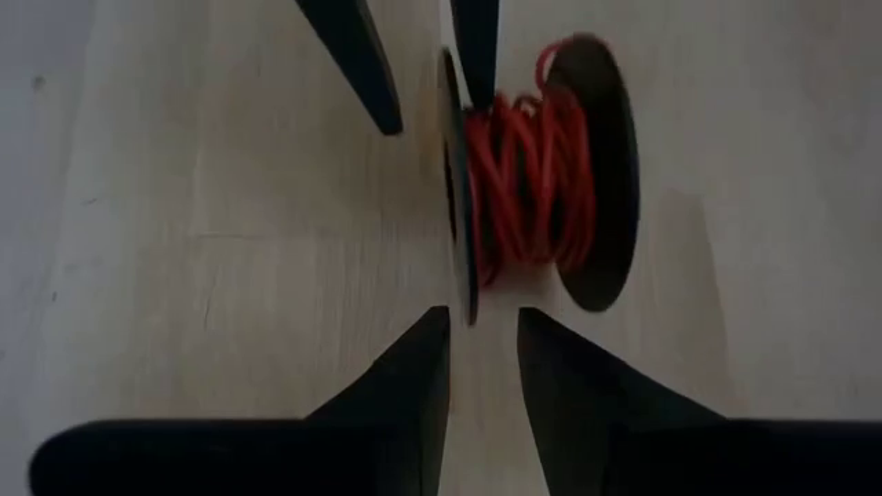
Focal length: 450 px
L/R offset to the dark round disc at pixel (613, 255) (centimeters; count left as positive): -2.8
